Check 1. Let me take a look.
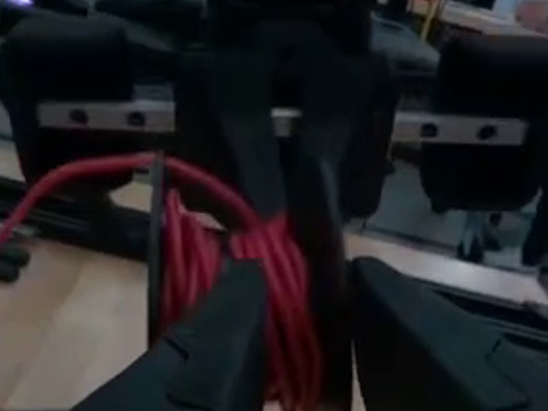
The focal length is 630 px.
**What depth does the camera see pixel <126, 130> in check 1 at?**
I'd estimate 21.8cm.

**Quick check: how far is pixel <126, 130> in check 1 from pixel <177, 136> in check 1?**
They're about 2.1cm apart.

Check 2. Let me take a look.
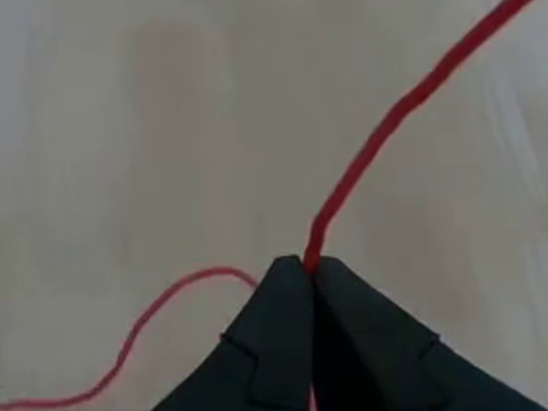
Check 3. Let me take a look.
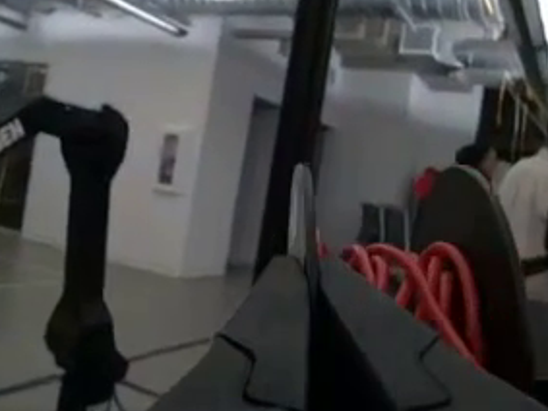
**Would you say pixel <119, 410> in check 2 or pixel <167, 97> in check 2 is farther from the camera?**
Looks like pixel <167, 97> in check 2.

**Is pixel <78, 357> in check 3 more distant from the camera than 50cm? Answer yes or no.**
yes

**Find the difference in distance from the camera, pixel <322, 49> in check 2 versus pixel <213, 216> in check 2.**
Looks like 4.1cm.

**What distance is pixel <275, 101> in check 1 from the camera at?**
Approximately 20.1cm.

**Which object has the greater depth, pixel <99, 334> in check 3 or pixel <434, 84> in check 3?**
The more distant is pixel <434, 84> in check 3.

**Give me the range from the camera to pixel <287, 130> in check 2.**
Maybe 26.1cm.

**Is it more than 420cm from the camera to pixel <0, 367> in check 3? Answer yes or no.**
no

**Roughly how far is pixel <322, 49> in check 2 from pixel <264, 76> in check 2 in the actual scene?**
roughly 3.1cm

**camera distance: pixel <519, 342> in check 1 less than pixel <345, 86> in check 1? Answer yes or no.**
no

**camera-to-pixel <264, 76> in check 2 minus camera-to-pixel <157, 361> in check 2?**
Depth difference is 5.6cm.

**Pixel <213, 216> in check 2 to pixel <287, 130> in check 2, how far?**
The distance is about 5.0cm.

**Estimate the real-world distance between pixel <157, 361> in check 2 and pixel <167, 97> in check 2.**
I'd say 10.8cm.

